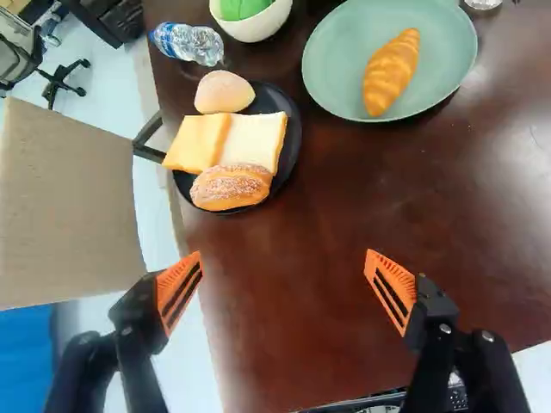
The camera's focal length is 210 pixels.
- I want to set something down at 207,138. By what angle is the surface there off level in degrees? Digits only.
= 5
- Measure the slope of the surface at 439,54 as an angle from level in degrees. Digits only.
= 4
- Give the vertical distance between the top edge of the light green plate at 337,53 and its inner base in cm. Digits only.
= 1
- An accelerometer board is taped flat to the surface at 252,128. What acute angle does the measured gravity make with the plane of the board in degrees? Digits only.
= 89
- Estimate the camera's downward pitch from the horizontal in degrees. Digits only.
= 67
